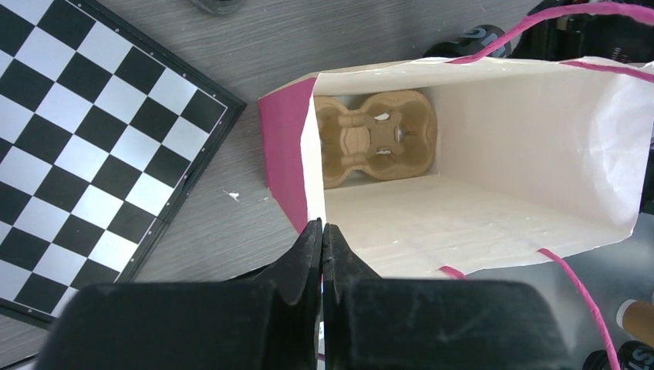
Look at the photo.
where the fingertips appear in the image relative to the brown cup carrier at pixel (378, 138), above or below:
Below.
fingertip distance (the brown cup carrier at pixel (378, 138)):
281 millimetres.
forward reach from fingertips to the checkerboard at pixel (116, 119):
187 millimetres.
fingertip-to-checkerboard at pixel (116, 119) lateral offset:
Left by 211 millimetres.
